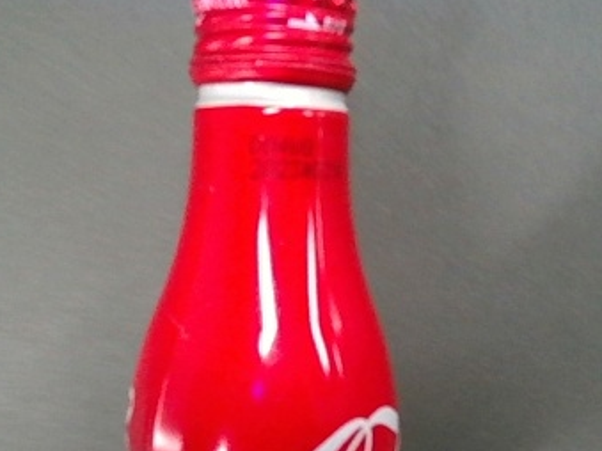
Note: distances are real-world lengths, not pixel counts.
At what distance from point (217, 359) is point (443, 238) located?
8.5 cm

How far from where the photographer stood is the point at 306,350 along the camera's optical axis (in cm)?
10.0

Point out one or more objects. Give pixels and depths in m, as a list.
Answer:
- bottle (263, 402): 0.097 m

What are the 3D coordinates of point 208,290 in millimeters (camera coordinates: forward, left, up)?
(102, 14, -10)

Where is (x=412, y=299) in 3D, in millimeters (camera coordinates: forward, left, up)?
(169, -28, -18)

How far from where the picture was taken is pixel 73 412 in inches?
6.76

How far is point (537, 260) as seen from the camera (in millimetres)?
168

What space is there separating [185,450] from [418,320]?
8.5 centimetres

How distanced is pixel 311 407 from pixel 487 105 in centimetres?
9.8

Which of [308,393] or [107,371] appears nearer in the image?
[308,393]

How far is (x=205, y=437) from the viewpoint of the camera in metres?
0.10

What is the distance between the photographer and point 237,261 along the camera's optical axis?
10.1 cm

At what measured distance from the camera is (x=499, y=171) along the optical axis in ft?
0.55

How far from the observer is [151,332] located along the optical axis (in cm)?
10.9

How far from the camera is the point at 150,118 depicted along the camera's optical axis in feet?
0.55

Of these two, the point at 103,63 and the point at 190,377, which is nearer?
the point at 190,377
